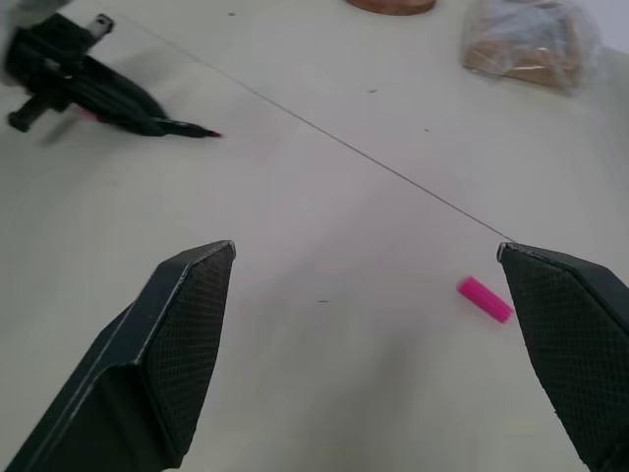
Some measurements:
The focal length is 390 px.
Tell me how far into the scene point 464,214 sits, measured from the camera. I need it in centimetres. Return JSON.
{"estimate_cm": 30.4}
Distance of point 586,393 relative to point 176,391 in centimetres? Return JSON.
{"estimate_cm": 7.3}
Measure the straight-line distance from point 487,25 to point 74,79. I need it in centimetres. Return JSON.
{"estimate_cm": 41.3}
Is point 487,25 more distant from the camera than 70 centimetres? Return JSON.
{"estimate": false}
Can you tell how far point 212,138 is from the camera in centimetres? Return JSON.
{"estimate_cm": 32.7}
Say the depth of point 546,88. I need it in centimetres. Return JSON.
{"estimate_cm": 41.9}
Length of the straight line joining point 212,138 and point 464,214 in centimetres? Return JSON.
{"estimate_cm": 21.5}
